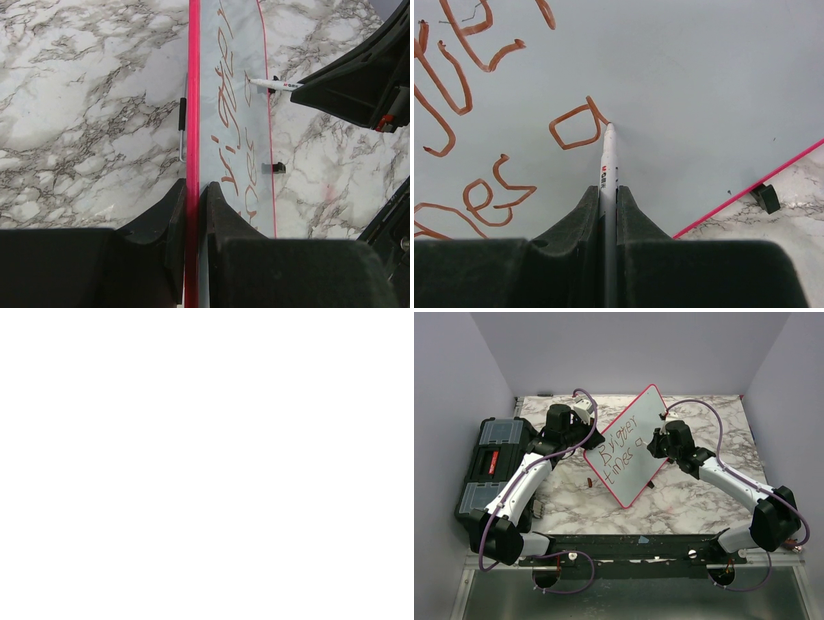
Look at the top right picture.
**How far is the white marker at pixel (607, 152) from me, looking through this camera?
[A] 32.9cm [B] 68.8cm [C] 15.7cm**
C

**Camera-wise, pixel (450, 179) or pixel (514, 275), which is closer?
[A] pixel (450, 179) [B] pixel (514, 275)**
B

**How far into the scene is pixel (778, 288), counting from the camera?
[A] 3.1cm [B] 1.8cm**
A

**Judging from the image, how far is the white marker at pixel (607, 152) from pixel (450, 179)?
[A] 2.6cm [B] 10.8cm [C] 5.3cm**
B

